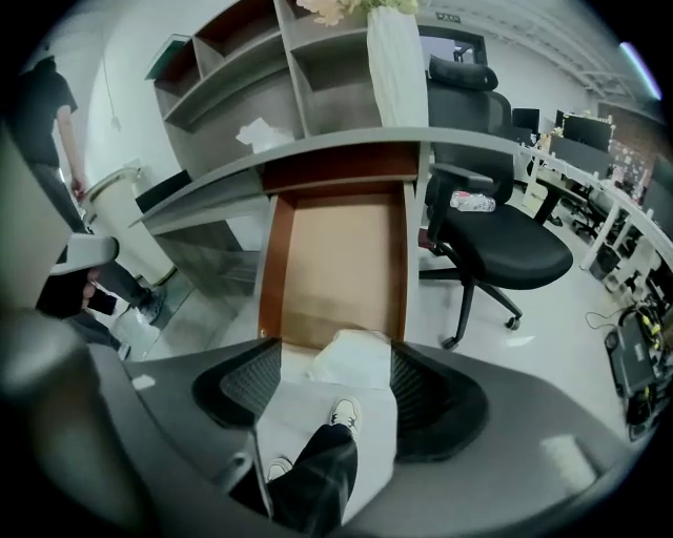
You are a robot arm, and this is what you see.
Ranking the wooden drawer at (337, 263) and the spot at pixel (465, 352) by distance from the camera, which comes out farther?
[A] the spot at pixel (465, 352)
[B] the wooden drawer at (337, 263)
[A] the spot at pixel (465, 352)
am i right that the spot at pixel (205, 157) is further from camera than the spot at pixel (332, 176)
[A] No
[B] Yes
[B] Yes
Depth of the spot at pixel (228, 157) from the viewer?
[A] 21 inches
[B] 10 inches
[A] 21 inches
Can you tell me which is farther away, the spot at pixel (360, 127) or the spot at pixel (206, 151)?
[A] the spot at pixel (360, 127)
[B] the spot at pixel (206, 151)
[B] the spot at pixel (206, 151)
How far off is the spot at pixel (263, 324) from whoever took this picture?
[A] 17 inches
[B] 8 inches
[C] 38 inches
[B] 8 inches
